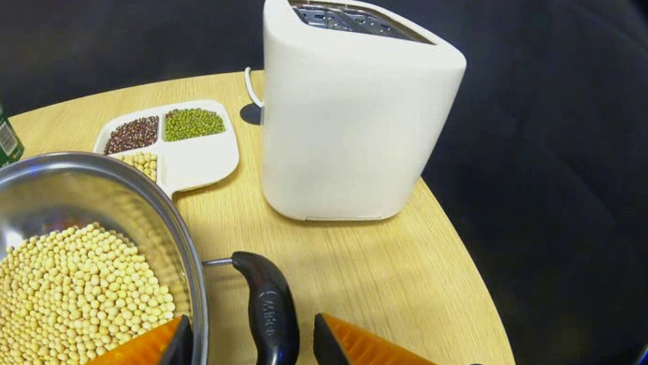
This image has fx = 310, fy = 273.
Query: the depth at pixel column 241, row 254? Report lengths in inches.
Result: 6.1 inches
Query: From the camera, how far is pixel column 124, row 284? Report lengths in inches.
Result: 6.6 inches
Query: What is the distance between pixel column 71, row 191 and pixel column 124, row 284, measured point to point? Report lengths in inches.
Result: 3.8 inches
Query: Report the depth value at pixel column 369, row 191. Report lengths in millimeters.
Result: 214 millimeters
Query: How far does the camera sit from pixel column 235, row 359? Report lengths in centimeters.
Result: 15.2 centimeters
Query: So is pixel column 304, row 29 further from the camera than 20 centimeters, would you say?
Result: no
